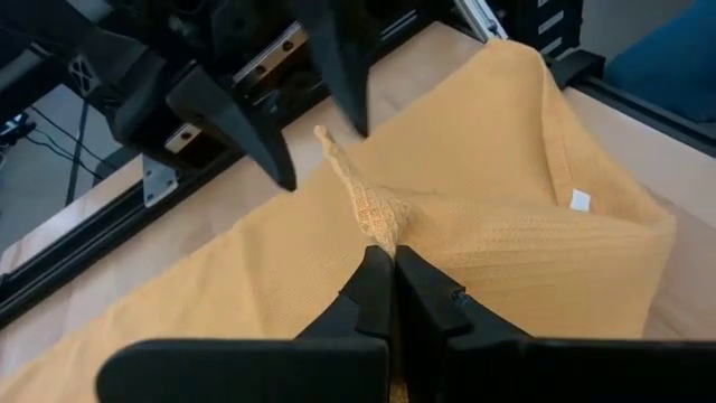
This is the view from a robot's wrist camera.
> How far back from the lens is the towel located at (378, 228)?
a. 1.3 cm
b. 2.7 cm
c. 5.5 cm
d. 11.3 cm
d
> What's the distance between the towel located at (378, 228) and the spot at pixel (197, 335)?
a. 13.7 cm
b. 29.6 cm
b
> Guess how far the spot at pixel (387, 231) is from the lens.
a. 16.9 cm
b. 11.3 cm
b
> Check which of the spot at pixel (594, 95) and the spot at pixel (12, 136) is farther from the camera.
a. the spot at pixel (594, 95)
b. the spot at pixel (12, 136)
b
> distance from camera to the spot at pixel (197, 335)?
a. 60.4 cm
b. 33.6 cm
b
